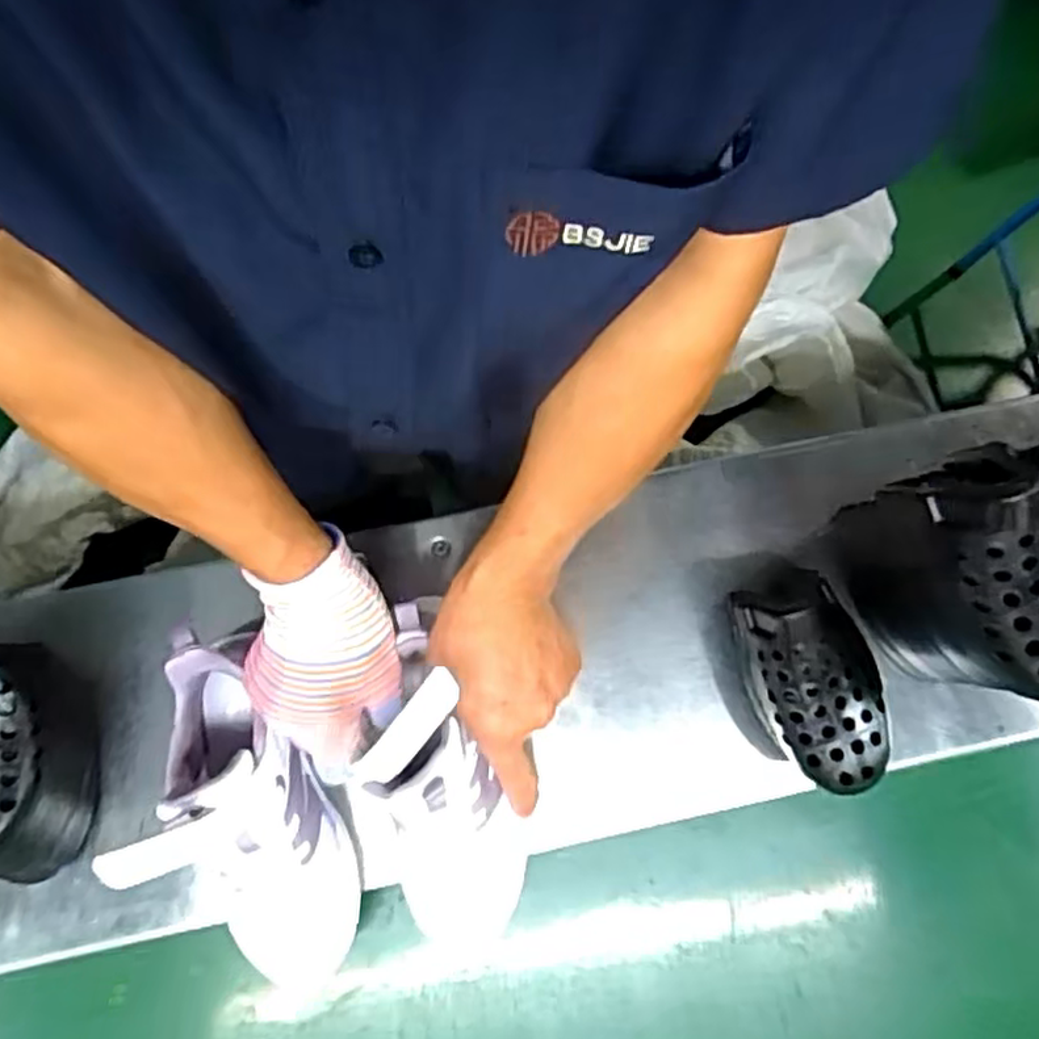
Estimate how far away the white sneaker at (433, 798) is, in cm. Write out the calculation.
Edge pixels: (397, 604), (515, 913)
Physical size across the line of sight ≈ 20.3 cm
Size in pixels = sqrt((515 - 397)^2 + (913 - 604)^2) = 331 px
Focal length ≈ 820 px
Depth = focal length * physical size / size in pixels = 820 * 20.3 / 331 = 50.3 cm
